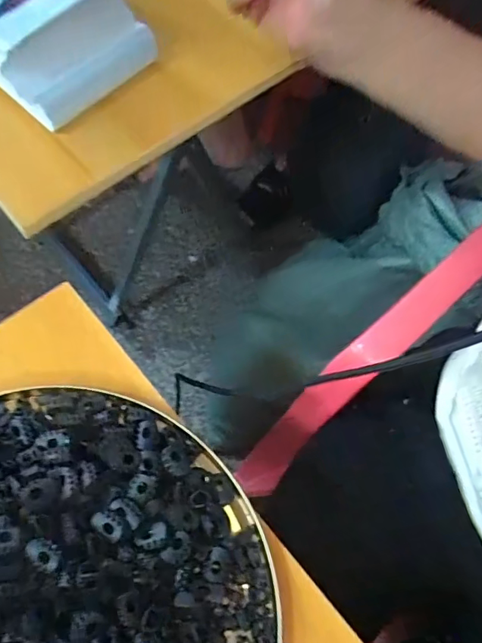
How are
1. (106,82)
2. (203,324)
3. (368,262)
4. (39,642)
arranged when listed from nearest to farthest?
(39,642), (106,82), (368,262), (203,324)

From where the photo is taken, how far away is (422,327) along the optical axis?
0.42 m

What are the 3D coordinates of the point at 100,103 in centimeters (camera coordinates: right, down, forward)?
(-12.6, -18.1, 43.5)

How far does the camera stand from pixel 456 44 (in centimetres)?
39.6

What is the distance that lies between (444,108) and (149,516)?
0.37 meters

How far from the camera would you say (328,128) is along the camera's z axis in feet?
3.31

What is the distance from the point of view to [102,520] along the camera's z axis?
261mm

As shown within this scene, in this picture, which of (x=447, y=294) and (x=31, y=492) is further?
(x=447, y=294)

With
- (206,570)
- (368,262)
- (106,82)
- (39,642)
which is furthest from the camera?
(368,262)

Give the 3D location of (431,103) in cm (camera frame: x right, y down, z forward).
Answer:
(13.3, -15.3, 42.6)

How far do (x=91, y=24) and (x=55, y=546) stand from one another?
0.38 m

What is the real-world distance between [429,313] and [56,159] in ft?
1.11

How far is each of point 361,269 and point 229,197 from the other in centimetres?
52.1

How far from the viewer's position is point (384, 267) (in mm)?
613

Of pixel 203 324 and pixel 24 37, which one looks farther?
pixel 203 324

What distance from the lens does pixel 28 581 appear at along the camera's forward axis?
0.23 metres

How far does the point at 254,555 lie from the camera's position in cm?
29.8

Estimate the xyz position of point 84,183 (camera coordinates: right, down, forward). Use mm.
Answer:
(-141, -117, 429)

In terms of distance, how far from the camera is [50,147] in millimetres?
419

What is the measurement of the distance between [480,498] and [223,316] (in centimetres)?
70.3

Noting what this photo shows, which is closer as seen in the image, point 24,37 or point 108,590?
point 108,590

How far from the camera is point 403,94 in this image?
0.42 meters

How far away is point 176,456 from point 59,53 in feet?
1.03
